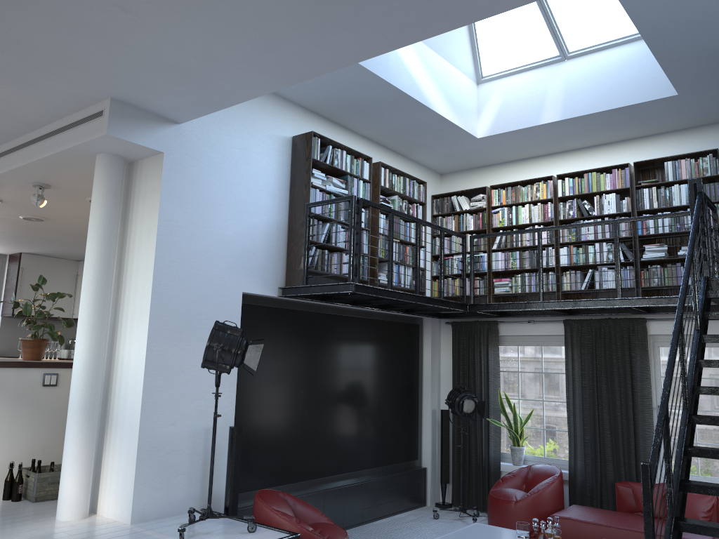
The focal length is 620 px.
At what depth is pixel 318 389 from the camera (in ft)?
22.2

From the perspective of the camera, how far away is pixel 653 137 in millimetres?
7323

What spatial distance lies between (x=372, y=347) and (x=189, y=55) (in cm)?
439

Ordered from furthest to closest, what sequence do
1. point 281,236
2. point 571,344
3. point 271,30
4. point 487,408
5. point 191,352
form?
point 487,408
point 571,344
point 281,236
point 191,352
point 271,30

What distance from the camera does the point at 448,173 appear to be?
9007 mm

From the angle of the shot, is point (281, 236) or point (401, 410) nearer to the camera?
point (281, 236)

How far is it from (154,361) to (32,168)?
92.9 inches

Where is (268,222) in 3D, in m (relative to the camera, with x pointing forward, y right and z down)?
(6.24, -0.91, -0.23)

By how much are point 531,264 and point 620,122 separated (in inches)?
77.0

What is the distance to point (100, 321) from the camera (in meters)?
5.18

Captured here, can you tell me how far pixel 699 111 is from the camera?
21.8 feet

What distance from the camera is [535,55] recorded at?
717 cm

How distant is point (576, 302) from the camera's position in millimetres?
6641

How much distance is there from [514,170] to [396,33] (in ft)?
15.9

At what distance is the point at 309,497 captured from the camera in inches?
252

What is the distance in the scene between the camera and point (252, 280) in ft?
19.7

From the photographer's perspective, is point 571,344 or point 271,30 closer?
point 271,30

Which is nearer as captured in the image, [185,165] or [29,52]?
[29,52]

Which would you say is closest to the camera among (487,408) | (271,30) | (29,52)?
(271,30)

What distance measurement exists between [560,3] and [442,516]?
236 inches

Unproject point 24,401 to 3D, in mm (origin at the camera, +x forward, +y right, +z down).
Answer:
(5836, -3138, 1476)

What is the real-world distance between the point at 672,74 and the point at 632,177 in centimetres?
165

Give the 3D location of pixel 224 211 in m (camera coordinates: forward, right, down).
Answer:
(5.80, -1.26, -0.31)
